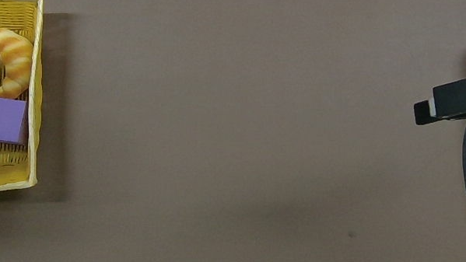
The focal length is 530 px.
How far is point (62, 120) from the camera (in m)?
0.867
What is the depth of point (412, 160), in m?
0.864
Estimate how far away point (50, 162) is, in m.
0.855
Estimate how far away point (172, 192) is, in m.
0.854
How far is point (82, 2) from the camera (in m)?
0.896
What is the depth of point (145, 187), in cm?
85.5
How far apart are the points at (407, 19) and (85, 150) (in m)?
0.572
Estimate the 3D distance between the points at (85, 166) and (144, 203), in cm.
11.2
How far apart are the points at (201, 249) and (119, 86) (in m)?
0.296
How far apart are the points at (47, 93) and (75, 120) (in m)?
0.063
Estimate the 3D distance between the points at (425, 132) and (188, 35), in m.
0.424
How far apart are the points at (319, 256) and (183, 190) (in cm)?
24.1
